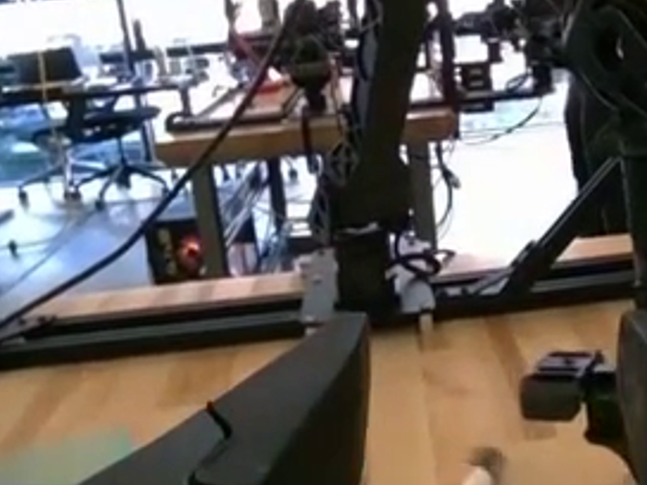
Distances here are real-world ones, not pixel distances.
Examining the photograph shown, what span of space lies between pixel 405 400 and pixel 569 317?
19.8cm

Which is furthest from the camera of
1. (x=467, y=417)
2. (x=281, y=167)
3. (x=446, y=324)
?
(x=281, y=167)

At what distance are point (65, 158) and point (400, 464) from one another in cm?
416.0

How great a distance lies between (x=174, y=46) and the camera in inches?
158.40

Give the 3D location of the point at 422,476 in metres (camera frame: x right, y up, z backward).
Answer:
(0.066, -0.153, -0.505)

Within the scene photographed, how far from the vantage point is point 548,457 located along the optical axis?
50.1 centimetres

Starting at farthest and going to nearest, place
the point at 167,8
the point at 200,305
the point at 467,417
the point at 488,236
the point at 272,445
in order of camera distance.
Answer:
1. the point at 167,8
2. the point at 488,236
3. the point at 200,305
4. the point at 467,417
5. the point at 272,445

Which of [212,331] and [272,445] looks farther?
[212,331]

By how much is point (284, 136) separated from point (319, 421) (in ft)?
5.949

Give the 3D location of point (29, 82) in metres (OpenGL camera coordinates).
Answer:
(-1.380, 0.770, -3.859)

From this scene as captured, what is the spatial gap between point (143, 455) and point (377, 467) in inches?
18.80

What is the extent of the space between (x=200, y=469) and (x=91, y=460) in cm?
45.1

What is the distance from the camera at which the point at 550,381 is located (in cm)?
38.2

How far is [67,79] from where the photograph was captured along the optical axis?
3892 mm

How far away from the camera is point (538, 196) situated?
3000 millimetres

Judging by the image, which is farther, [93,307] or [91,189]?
[91,189]

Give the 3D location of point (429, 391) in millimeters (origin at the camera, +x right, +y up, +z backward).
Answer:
(85, -117, -608)

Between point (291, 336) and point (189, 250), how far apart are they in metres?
1.835

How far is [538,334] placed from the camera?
0.675 metres

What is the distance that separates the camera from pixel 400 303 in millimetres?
731

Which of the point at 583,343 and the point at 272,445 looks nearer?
the point at 272,445

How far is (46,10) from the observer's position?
13.570 ft

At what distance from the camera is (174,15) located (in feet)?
13.299
